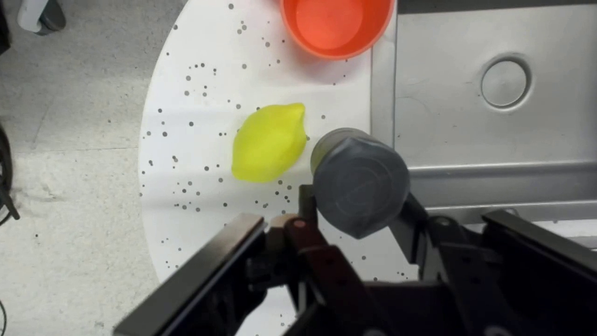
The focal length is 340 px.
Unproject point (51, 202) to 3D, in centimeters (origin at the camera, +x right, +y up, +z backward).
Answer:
(-60.5, -8.3, -83.8)

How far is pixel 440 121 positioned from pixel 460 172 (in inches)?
1.80

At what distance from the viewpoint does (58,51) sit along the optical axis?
0.761 m

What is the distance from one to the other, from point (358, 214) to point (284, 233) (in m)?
0.038

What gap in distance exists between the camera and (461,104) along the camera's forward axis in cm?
28.4

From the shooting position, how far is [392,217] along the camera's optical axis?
0.477ft

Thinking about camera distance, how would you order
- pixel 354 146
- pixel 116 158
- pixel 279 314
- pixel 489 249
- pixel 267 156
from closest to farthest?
pixel 489 249 → pixel 354 146 → pixel 267 156 → pixel 279 314 → pixel 116 158

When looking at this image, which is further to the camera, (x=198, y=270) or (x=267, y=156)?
(x=267, y=156)

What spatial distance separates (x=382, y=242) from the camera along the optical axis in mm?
254

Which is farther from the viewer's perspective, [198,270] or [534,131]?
[534,131]

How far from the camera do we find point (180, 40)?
0.217m

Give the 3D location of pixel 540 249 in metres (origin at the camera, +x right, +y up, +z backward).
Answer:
(0.077, -0.026, -0.109)

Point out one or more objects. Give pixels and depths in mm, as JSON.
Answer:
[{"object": "counter", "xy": [210, 121], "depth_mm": 230}, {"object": "orange cup", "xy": [332, 23], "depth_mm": 212}, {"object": "yellow-green lemon", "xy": [269, 142], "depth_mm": 200}]

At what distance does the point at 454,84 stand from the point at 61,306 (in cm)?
106.5

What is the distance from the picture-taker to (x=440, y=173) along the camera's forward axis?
28.7 centimetres

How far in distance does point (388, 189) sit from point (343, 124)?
0.305 feet

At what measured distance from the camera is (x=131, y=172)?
814 millimetres

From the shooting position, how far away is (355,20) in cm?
21.3
